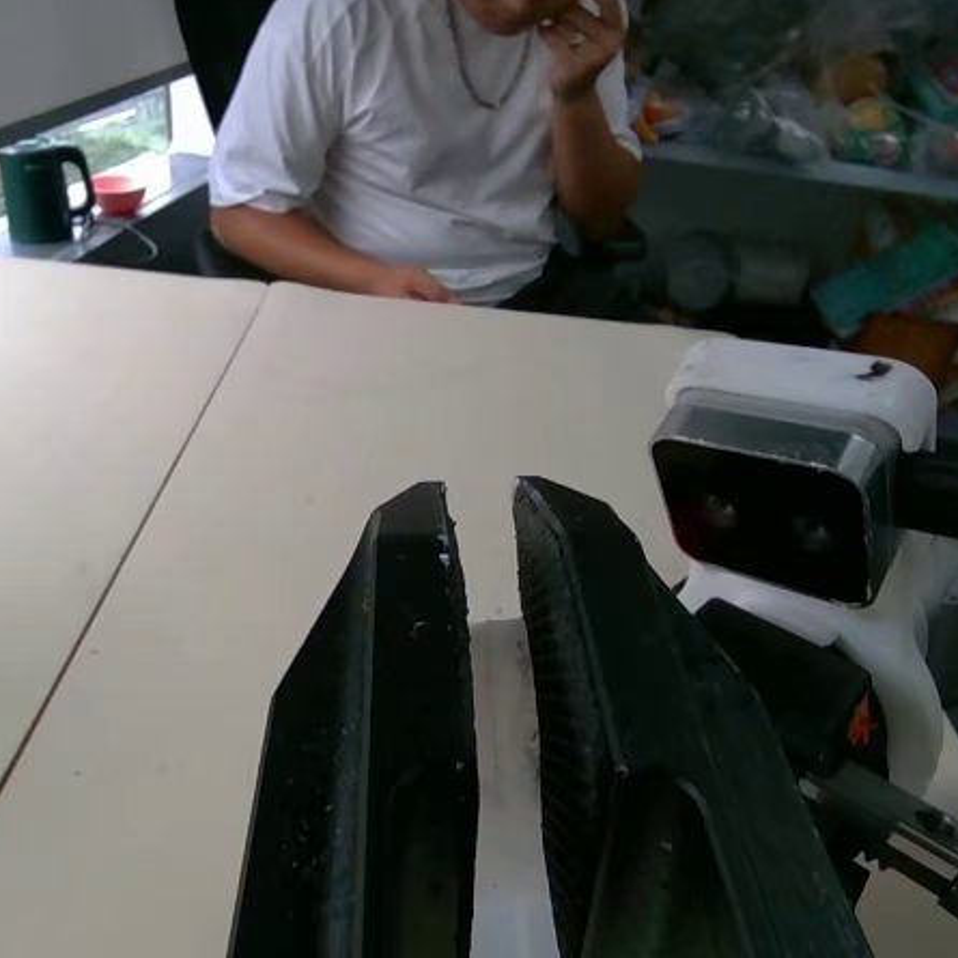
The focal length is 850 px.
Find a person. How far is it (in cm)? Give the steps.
Position in the image: (431, 121)
Edges: (224, 116), (625, 116)
Span in pixels = 625 − 224 = 401 px
Real span ≈ 49.0 cm
Depth = focal length × real span / span in pixels = 850 × 49.0 / 401 = 103.9 cm
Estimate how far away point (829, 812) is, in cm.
14.8
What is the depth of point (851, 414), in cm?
14.4
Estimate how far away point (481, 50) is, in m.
0.940
